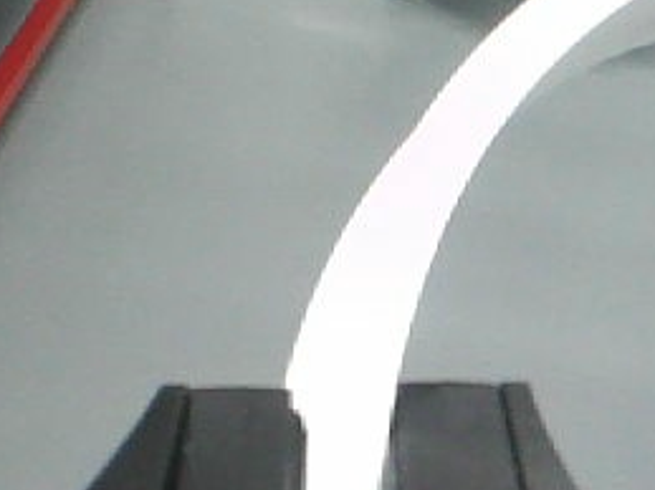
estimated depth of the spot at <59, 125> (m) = 2.00
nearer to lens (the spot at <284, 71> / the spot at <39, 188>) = spot at <39, 188>
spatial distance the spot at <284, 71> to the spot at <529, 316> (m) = 0.70
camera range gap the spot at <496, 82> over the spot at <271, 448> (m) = 0.03
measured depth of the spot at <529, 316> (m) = 1.82
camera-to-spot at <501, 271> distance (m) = 1.90
